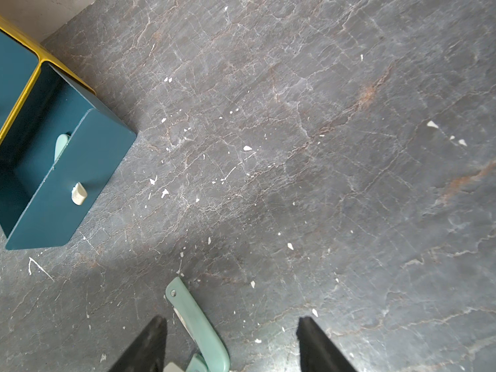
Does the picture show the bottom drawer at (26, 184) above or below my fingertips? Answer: above
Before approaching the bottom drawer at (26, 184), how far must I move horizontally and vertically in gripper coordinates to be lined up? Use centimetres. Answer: left: 33 centimetres; down: 5 centimetres
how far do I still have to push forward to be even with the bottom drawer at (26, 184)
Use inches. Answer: 10 inches
